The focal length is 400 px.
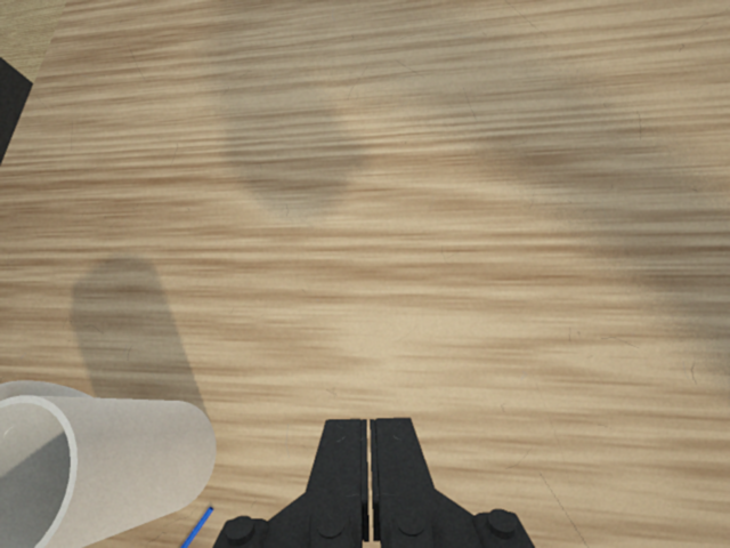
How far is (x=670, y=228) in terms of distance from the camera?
25.2 cm

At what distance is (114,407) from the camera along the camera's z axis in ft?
0.65

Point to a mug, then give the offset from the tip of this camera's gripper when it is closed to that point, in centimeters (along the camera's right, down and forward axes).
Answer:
(110, 464), offset (-11.3, 4.3, 7.4)

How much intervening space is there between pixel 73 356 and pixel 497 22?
429 millimetres

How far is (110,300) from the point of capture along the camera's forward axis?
0.31 m

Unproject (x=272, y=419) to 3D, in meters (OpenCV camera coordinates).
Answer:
(-0.060, 0.094, 0.257)

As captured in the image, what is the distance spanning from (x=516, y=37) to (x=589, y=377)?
269 millimetres

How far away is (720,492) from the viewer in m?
0.20

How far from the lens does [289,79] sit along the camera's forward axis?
0.35m

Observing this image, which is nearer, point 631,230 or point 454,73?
point 631,230

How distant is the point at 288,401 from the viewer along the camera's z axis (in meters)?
0.26

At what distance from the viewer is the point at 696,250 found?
0.805ft

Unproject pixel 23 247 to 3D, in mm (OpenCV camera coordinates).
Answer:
(-294, -23, 340)

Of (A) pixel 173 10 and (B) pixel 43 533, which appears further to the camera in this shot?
(A) pixel 173 10

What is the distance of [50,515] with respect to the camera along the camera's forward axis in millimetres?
202

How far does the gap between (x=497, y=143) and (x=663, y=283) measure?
142 millimetres

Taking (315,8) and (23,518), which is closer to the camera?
(23,518)

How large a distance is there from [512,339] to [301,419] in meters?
0.14
